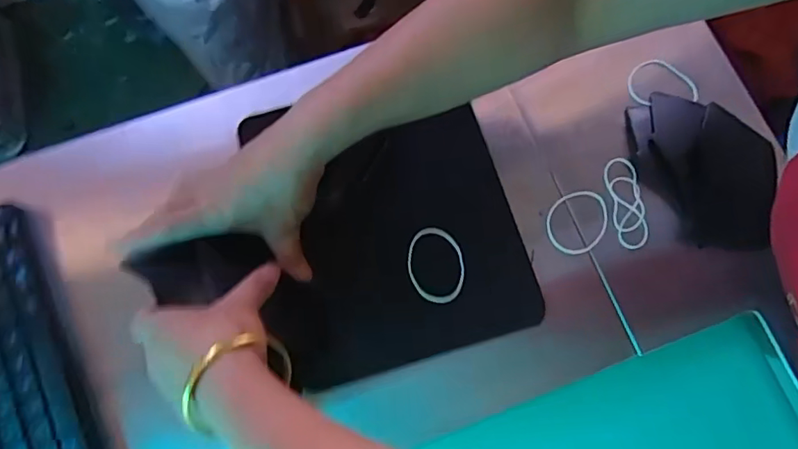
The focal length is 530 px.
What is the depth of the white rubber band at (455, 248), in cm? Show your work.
Endpoints: (435, 227), (435, 303)
True size ≈ 6.4 cm
Size in the image = 303 - 227 = 76 px
Depth = focal length · true size / size in the image = 530 · 6.4 / 76 = 44.6 cm
